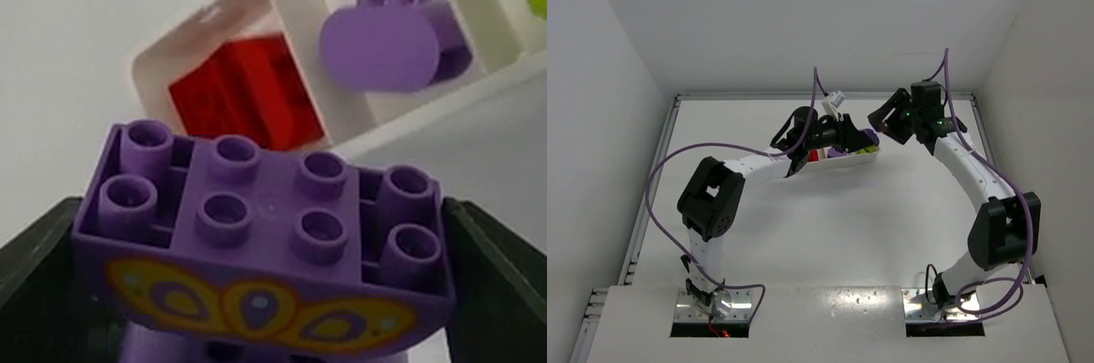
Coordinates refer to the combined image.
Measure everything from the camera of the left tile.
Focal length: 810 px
**How much does the studded purple brick at pixel (266, 233) measure along its longest side (mm)? Use a full sentence.**
The actual length of the studded purple brick at pixel (266, 233) is close to 60 millimetres.

**For my depth test, please say which of the tray at pixel (515, 70) and the studded purple brick at pixel (266, 233) is the farther object. Use a full sentence.**
In terms of distance to the camera, between the tray at pixel (515, 70) and the studded purple brick at pixel (266, 233) the larger belongs to the tray.

**Between the tray at pixel (515, 70) and the studded purple brick at pixel (266, 233), what's the distance (mm)? Use a full sentence.**
The segment joining the tray at pixel (515, 70) and the studded purple brick at pixel (266, 233) has a length of 180 millimetres.

**Find the true width of the studded purple brick at pixel (266, 233). In mm, please. Use a full sentence.**
A gripper closing on the studded purple brick at pixel (266, 233) needs an opening of about 34 millimetres.

